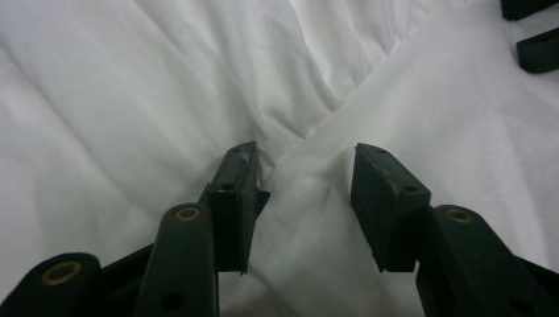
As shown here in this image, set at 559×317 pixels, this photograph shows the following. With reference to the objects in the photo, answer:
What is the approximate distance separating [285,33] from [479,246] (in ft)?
0.471

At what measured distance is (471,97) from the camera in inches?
6.95

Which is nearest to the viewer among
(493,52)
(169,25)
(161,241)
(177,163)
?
(161,241)

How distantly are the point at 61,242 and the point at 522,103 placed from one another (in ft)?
0.802

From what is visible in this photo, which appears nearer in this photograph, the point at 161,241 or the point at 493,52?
the point at 161,241

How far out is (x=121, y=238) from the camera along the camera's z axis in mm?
101

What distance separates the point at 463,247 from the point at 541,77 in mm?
184

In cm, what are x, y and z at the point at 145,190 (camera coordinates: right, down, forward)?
(-5.2, 1.2, 11.1)

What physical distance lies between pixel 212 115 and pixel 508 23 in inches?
8.24

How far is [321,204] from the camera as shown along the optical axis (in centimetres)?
12.7

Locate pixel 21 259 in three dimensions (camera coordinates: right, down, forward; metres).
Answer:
(-0.082, 0.032, 0.090)

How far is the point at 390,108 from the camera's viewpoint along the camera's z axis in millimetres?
167

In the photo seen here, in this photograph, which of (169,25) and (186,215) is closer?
(186,215)

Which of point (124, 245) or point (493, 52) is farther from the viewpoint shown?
point (493, 52)

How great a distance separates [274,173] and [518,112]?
6.21 inches

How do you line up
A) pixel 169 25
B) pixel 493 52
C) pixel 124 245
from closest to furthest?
pixel 124 245, pixel 169 25, pixel 493 52

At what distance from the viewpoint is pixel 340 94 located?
16.4 cm

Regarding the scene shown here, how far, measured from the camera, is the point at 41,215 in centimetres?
10.1

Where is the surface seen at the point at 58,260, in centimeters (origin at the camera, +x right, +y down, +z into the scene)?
(-4.9, 2.2, 6.2)

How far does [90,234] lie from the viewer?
101 mm

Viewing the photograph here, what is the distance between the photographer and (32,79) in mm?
129

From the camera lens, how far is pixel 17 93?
0.124m

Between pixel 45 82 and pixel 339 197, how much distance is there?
0.143m
